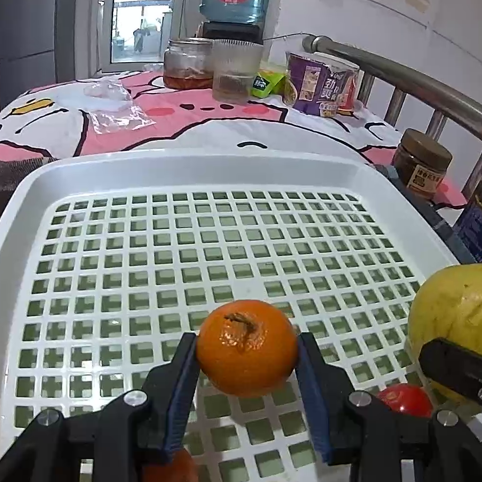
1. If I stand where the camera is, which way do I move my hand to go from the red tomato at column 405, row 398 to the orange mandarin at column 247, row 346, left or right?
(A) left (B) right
A
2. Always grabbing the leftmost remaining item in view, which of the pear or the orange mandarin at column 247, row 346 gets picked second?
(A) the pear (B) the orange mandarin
A
